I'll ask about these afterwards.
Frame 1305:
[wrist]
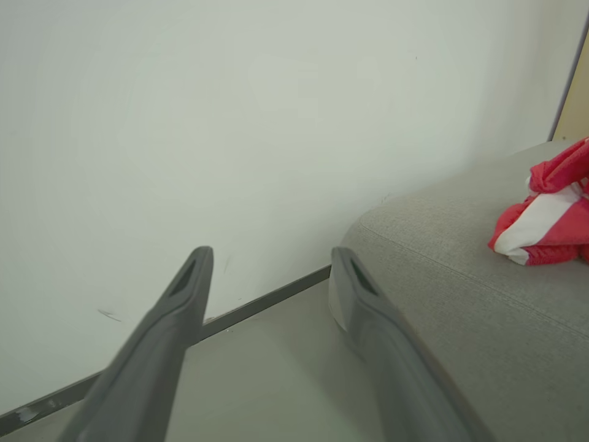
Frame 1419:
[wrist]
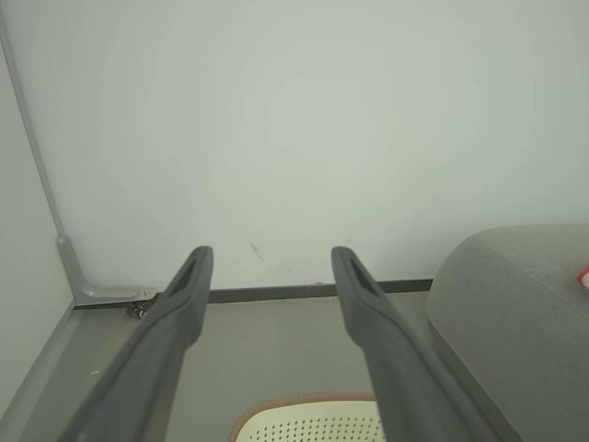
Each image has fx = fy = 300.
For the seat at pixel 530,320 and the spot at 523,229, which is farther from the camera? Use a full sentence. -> Of the seat at pixel 530,320 and the spot at 523,229, the more remote from the camera is the spot at 523,229.
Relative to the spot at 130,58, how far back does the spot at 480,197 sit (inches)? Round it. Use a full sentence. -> The distance from the camera to the spot at 480,197 exceeds that to the spot at 130,58 by 12 in.
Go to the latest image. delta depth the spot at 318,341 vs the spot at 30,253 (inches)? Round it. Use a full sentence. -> From the camera, the spot at 318,341 is more distant than the spot at 30,253 by 8 in.
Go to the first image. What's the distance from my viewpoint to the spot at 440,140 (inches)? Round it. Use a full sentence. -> The range from the camera to the spot at 440,140 is 42 in.
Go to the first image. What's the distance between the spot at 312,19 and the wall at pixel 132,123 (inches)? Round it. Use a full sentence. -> The actual distance between the spot at 312,19 and the wall at pixel 132,123 is close to 17 in.
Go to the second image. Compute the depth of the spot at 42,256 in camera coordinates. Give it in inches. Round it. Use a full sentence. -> The camera sees the spot at 42,256 at a depth of 25 in.
